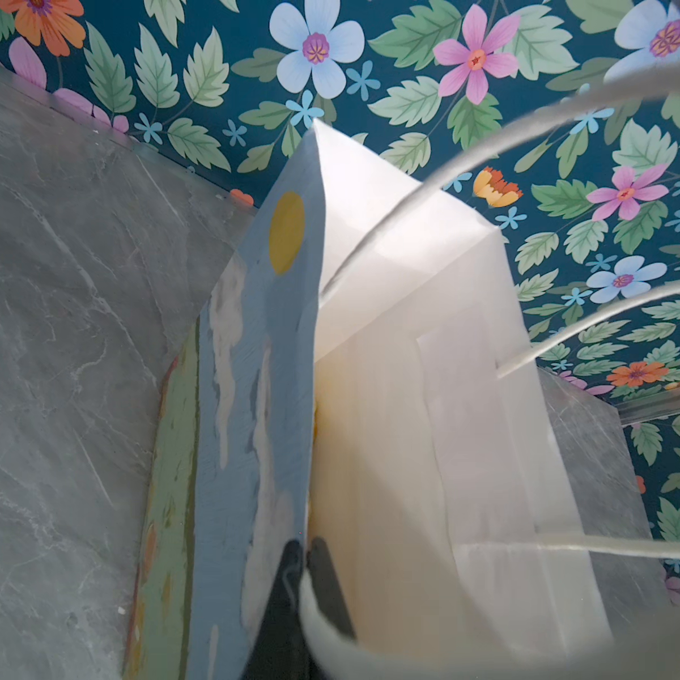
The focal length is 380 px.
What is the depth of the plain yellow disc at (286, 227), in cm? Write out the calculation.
Actual size ≈ 3.3 cm
Edge pixels: (281, 274), (291, 191)
Size in pixels = √((291 − 281)² + (274 − 191)²) = 84 px
Depth = focal length × actual size ÷ size in pixels = 380 × 3.3 ÷ 84 = 14.9 cm
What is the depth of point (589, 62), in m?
0.337
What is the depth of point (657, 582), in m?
0.600
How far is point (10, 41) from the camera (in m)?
0.389
